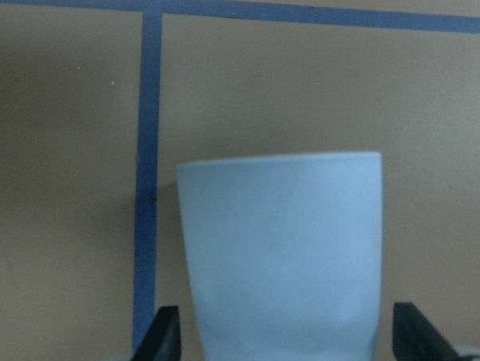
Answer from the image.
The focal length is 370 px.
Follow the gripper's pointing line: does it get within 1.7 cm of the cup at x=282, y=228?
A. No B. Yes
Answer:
A. No
